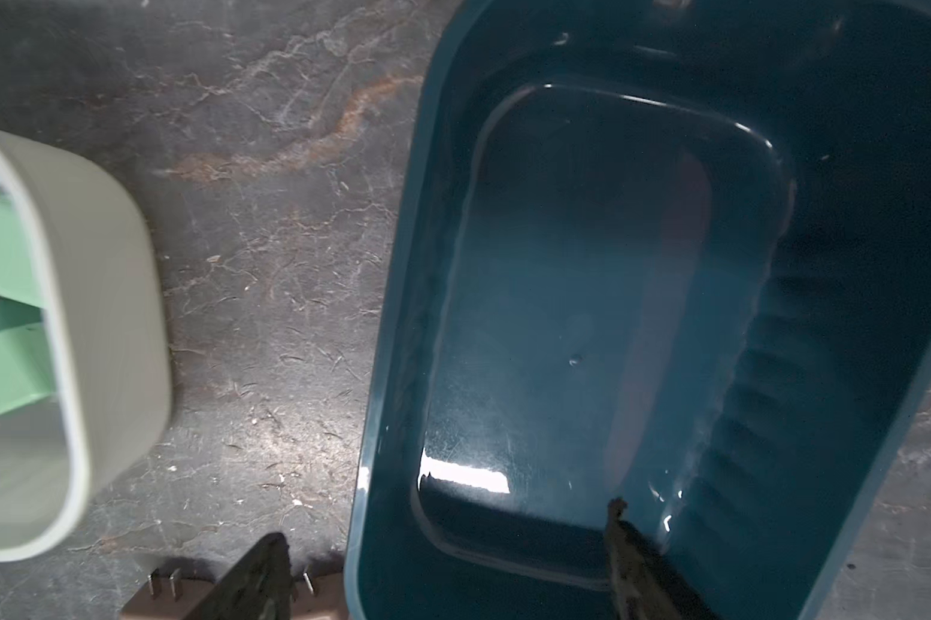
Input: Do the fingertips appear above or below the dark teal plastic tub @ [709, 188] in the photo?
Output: below
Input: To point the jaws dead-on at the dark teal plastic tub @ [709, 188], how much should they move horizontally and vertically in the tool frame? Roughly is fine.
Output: right: 0.11 m, up: 0.06 m
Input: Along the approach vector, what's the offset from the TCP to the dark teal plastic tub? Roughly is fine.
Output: about 0.12 m
